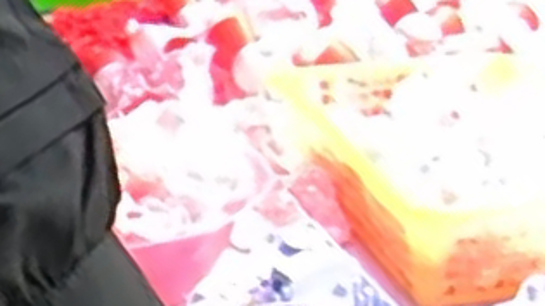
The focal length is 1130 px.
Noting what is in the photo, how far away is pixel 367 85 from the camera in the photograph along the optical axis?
977 millimetres

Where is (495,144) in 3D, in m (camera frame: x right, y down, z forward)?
(0.164, -0.006, 0.834)

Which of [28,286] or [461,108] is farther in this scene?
[461,108]

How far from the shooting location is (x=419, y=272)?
71.6 centimetres

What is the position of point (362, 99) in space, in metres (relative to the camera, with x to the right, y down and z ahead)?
(0.077, -0.046, 0.974)

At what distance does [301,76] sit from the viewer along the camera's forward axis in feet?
3.272

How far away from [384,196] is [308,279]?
105mm

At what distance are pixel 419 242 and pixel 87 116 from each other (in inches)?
14.25

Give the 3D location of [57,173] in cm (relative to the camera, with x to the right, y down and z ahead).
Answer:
(-6.9, 0.7, 36.2)

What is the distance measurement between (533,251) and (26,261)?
1.483 feet

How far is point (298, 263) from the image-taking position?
25.60 inches

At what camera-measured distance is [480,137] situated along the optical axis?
0.858m

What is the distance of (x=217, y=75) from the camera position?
1.061m

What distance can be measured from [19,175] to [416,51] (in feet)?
2.339

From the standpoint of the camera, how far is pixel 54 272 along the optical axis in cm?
35.1

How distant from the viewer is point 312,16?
3.792 ft

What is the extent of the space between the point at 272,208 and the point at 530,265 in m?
0.202

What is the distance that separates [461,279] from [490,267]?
0.023m

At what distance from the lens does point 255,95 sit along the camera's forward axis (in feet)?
3.331
